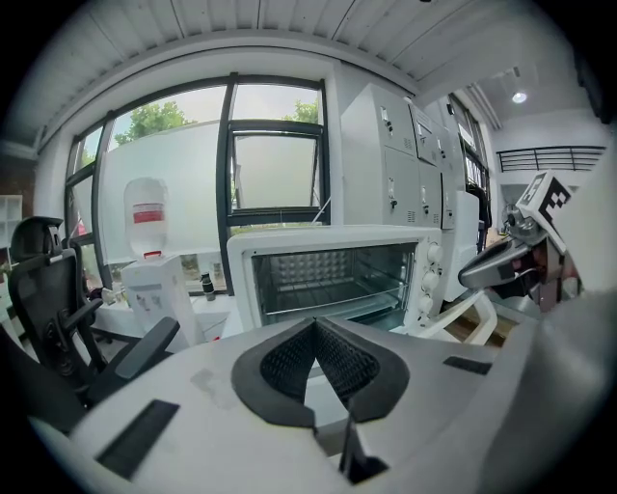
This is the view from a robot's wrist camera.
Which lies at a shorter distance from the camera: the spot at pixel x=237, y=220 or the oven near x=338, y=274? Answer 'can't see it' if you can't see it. The oven near x=338, y=274.
